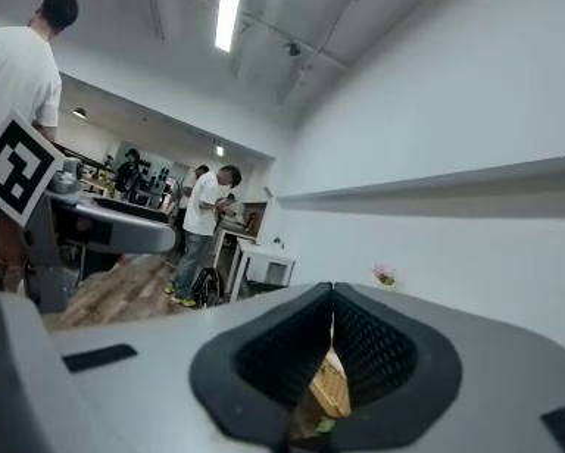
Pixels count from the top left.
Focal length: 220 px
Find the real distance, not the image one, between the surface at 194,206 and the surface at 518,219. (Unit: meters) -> 2.435 meters or so.
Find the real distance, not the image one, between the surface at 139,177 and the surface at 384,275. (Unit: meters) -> 4.812 meters or so.
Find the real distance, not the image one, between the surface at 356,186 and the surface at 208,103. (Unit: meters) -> 3.025 meters or so.
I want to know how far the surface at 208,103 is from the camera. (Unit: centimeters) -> It's roughly 324.5 centimeters from the lens.
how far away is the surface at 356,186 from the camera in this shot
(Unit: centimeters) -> The depth is 140.8 centimeters.
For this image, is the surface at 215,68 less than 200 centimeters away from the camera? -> no
